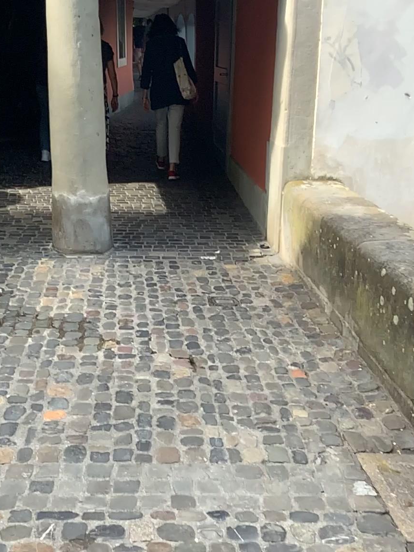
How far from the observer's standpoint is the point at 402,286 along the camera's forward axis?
3.42 m

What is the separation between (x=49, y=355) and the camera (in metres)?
3.89

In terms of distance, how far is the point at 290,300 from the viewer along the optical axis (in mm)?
4823

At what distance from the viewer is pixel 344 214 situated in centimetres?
471

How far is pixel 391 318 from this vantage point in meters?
3.50

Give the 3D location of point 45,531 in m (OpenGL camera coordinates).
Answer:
(-0.54, -0.85, -2.49)

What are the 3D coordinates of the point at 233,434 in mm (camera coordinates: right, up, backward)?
(111, -669, -3208)

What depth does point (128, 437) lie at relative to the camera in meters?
3.13

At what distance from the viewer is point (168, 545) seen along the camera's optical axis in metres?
2.45

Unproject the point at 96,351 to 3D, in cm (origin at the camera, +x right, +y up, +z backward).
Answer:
(-58, -39, -395)

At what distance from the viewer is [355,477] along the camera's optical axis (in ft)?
9.67

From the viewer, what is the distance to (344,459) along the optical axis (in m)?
3.07
